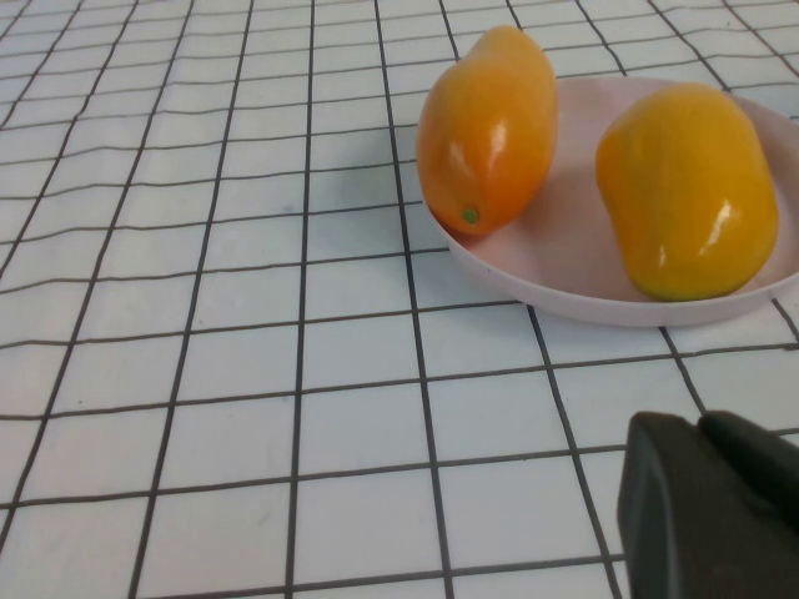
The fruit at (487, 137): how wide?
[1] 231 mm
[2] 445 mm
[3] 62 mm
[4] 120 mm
[3] 62 mm

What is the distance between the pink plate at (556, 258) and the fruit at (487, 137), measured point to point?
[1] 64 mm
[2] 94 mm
[1] 64 mm

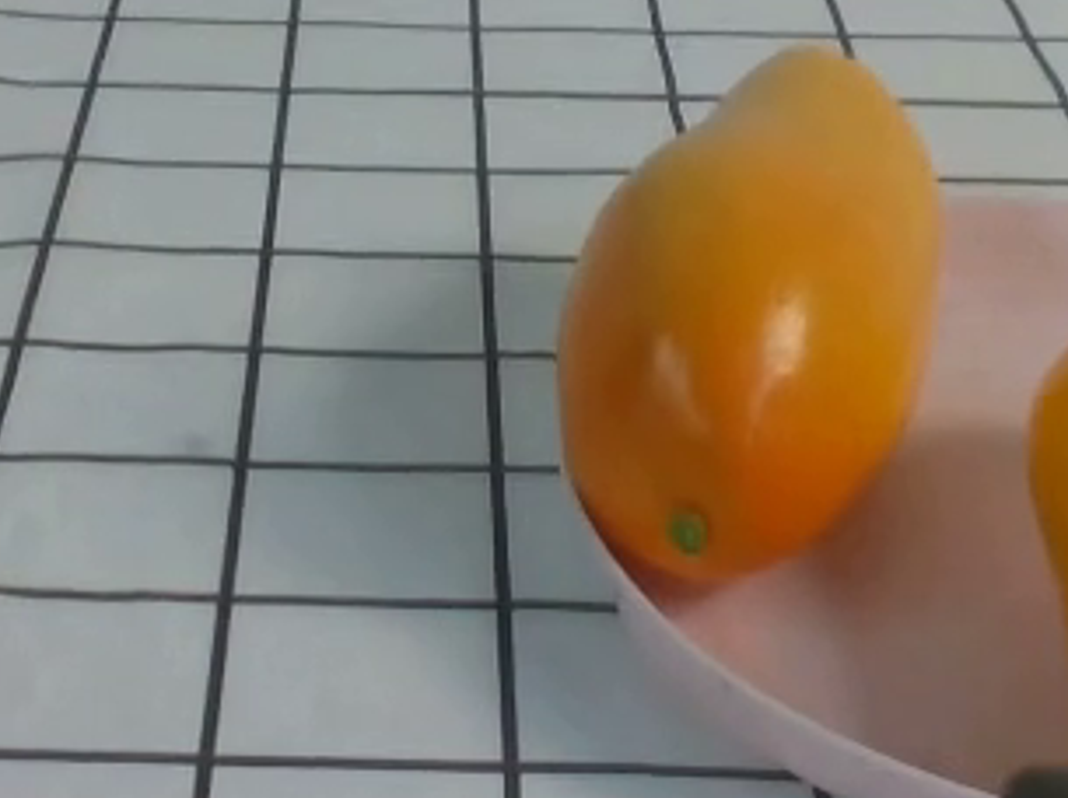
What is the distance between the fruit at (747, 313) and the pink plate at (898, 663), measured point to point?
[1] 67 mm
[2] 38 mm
[1] 67 mm

